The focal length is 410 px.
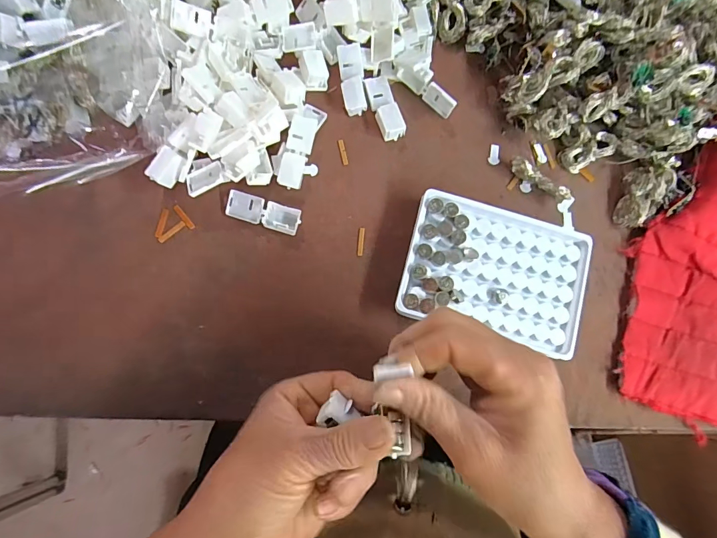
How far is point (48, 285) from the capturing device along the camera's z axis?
0.958ft

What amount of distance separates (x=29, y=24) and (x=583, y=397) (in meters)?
0.462

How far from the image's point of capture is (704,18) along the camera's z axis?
339 mm

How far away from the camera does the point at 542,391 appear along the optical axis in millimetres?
187

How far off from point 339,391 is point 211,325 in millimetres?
115

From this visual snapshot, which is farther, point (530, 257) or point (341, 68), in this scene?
point (341, 68)

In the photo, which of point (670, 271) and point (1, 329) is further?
point (670, 271)

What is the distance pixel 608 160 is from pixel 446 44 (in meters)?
0.171

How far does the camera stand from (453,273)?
0.300 metres

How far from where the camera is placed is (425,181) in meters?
0.333

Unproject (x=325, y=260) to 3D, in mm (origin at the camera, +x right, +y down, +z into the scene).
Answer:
(-25, -7, 313)

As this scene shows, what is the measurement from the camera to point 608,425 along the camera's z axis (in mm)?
307

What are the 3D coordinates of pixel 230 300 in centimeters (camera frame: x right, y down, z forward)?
(-9.3, 2.3, 29.9)

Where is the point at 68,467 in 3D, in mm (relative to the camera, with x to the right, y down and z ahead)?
(-637, 435, 905)

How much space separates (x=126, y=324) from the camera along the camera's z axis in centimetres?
29.1

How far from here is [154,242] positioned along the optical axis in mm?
305

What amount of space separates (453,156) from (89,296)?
11.71 inches

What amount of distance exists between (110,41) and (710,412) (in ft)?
1.727

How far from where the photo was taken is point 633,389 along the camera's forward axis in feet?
1.013

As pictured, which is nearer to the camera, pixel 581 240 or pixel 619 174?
pixel 581 240

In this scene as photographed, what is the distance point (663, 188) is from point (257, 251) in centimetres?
32.3
